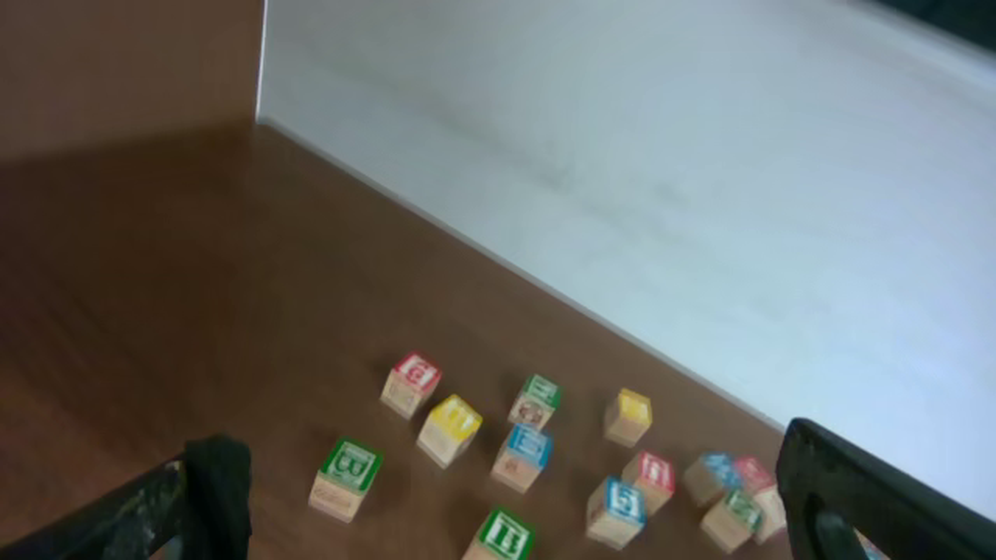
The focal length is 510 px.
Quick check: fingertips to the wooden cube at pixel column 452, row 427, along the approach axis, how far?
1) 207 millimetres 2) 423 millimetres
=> 1
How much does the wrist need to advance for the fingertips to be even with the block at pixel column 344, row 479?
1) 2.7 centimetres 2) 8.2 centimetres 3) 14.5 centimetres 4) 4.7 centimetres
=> 3
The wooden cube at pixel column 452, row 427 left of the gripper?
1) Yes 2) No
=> 1
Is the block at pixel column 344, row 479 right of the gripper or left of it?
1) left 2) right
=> 1
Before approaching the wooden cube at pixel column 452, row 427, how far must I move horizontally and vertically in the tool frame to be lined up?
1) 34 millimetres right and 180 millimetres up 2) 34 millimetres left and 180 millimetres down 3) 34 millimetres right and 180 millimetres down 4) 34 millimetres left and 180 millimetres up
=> 2
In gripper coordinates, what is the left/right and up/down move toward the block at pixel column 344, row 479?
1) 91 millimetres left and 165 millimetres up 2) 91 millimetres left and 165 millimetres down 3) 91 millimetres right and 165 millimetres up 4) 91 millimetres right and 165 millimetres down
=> 2
